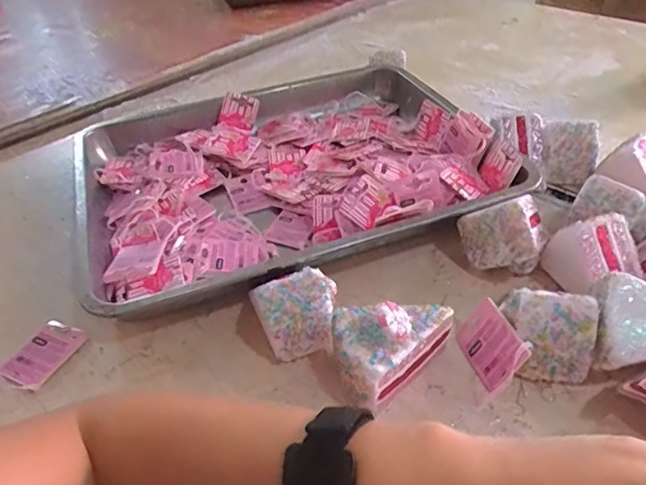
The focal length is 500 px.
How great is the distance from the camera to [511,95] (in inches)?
29.29

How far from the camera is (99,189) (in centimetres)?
58.3

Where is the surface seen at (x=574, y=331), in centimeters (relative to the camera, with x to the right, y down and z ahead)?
(17.3, 6.1, 34.7)

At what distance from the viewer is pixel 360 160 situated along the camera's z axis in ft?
1.822

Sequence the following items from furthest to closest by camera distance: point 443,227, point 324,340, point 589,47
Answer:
point 589,47 > point 443,227 > point 324,340

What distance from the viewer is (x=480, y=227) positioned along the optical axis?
1.443 feet

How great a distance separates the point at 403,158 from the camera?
1.846 feet

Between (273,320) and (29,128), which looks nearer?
(273,320)

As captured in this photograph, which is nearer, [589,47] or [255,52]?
[589,47]

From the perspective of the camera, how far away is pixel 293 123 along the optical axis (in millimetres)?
650

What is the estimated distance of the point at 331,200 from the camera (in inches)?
20.07

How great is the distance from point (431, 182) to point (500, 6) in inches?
29.31

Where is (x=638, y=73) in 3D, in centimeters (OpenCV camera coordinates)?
(48.7, -26.1, 77.8)

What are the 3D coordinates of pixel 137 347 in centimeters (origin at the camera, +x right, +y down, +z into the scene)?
(-15.5, 8.8, 42.1)

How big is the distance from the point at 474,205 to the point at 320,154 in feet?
0.712

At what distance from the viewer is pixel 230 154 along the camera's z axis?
2.017 feet

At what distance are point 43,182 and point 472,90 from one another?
62.9cm

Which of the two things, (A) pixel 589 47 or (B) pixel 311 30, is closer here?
(A) pixel 589 47

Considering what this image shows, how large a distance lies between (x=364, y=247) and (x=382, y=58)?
36.6 centimetres

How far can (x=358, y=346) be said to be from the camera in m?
0.344

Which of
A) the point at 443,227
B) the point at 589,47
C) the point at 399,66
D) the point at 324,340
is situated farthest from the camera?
the point at 589,47

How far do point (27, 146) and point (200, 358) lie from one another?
1.893ft

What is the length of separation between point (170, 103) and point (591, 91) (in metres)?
0.641
